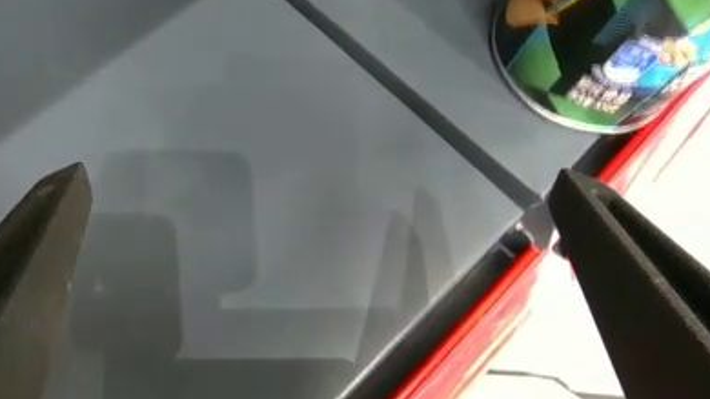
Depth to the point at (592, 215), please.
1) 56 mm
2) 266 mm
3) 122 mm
3)
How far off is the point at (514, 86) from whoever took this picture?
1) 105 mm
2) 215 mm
2)
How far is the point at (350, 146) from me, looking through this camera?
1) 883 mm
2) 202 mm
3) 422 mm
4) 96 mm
2)
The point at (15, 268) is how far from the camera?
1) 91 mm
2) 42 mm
1)
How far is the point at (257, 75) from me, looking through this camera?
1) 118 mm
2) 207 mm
2)
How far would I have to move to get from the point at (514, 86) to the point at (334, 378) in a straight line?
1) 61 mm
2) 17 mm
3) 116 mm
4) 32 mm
3)
